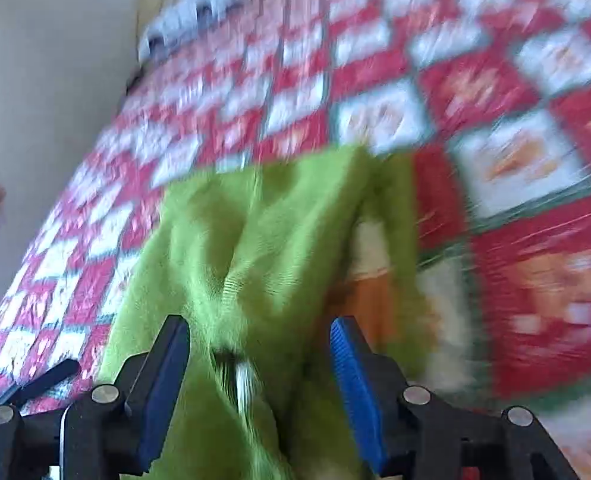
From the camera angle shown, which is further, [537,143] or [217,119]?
[217,119]

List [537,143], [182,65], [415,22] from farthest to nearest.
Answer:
[182,65]
[415,22]
[537,143]

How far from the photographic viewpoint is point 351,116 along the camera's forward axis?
32.8 centimetres

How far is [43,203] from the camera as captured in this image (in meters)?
1.418

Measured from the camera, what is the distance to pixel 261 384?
0.156 metres

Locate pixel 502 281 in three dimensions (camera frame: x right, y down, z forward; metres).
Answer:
(0.109, 0.022, 0.169)

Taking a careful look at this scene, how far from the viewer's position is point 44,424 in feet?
0.205

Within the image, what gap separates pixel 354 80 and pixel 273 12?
0.566 m

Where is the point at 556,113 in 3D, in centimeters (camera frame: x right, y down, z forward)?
(19.2, -8.7, 20.2)

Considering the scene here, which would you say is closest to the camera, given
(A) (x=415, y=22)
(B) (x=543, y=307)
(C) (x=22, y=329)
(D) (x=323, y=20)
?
(B) (x=543, y=307)

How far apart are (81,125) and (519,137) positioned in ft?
6.715

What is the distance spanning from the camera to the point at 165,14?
115.1 cm

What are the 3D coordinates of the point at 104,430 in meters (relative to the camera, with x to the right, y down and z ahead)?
(-0.039, 0.041, 0.062)

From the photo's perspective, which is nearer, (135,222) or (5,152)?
(135,222)

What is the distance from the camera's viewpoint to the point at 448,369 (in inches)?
6.18

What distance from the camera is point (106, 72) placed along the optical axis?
5.329 ft

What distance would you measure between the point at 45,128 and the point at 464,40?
1.884 m

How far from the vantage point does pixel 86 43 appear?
4.912ft

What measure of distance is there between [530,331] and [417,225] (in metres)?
0.098

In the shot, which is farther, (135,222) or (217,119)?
(217,119)

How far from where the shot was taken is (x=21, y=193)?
1323 mm

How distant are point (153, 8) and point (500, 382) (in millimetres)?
1811

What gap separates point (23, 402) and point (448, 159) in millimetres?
368
